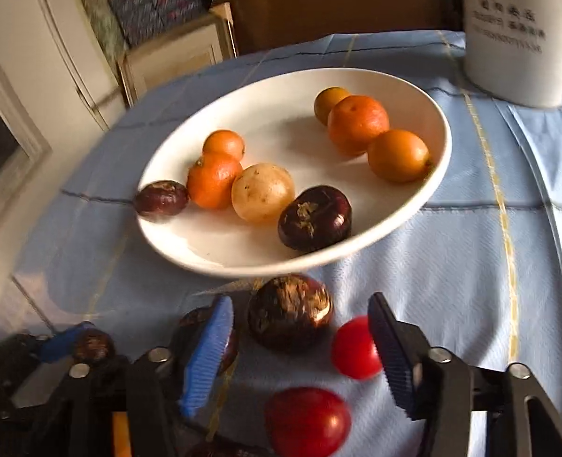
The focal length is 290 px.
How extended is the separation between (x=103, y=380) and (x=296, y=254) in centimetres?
12.6

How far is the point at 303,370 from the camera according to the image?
0.14 metres

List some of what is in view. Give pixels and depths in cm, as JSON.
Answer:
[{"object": "red fruit", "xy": [356, 354], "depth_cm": 11.6}]

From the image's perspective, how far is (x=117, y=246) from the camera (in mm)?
256

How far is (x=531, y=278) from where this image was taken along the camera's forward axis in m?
0.12

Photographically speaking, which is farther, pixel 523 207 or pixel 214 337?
pixel 523 207

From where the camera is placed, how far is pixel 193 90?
1.537 ft

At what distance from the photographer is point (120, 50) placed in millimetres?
1153

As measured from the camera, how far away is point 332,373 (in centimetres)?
13.4

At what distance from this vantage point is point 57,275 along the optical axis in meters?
0.27

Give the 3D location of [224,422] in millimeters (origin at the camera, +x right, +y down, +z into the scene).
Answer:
(-33, 107, 132)

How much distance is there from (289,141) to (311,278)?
0.500 feet

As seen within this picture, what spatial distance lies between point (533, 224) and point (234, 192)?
208 millimetres

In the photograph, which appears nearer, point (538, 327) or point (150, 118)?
point (538, 327)

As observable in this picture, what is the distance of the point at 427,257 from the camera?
0.16 m

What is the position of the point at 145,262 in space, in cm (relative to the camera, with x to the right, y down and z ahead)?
(-11.7, 2.9, 22.9)

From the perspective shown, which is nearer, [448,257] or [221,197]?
[448,257]

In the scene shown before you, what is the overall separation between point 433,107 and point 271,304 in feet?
0.62
